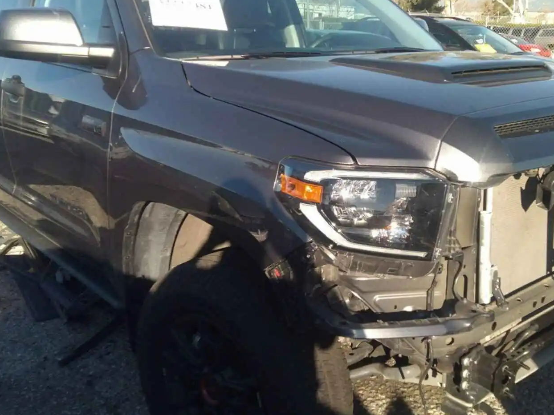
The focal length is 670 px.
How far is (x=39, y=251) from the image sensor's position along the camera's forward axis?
379 centimetres

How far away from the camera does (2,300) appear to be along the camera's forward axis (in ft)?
13.8

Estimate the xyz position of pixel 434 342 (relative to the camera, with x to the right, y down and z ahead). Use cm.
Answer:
(48, 41, 201)

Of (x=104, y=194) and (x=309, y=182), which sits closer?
(x=309, y=182)

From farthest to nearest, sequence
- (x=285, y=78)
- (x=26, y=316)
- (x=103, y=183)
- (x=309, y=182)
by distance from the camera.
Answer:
(x=26, y=316) > (x=103, y=183) > (x=285, y=78) > (x=309, y=182)

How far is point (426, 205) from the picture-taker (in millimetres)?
1837

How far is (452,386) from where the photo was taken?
84.2 inches

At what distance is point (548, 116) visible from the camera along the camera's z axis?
204 cm

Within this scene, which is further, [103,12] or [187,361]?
[103,12]

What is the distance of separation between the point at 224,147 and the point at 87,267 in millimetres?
1285

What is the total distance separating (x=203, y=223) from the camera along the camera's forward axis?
2.47 m

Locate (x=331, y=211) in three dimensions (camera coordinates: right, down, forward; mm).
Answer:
(153, 11, 1846)

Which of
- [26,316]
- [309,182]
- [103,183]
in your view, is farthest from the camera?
[26,316]

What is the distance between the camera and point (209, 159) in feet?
7.11

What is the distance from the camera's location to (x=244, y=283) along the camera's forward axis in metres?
2.14

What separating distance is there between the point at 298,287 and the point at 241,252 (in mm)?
441

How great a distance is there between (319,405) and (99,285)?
4.49 feet

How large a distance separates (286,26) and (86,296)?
1.78 m

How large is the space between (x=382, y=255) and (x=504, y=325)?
63cm

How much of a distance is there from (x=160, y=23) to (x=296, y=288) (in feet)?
4.39

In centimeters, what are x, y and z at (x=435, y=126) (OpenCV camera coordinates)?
(45, -23, 185)

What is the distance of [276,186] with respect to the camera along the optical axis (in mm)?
1931

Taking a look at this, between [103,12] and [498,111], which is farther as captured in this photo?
[103,12]
